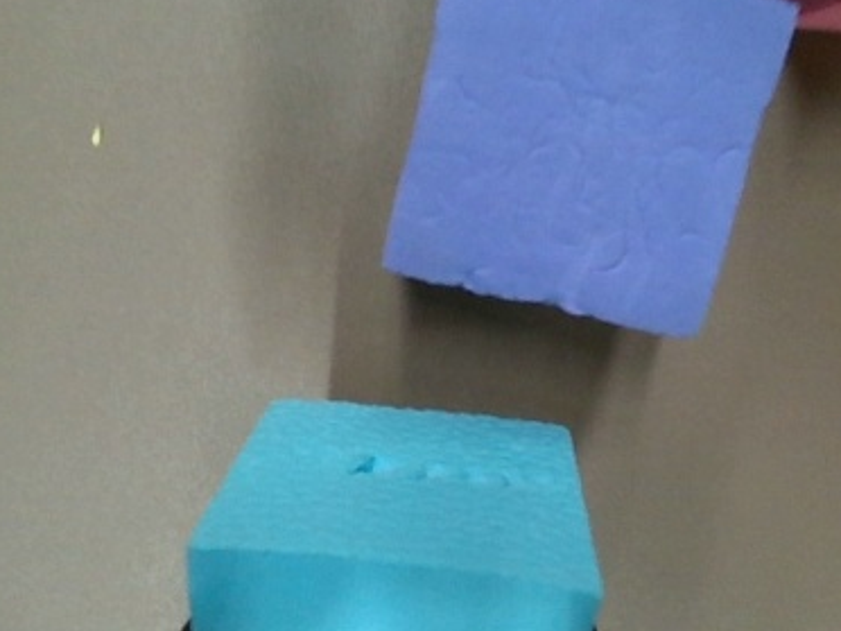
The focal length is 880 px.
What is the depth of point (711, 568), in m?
0.23
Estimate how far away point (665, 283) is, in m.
0.15
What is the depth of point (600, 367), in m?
0.21
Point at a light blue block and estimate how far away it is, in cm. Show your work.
Pixel: (396, 580)
Edge pixels: (193, 626), (591, 626)
Size in pixels = 591 - 193 = 398 px
Physical size ≈ 5.6 cm
Depth = focal length × physical size / size in pixels = 880 × 5.6 / 398 = 12.4 cm
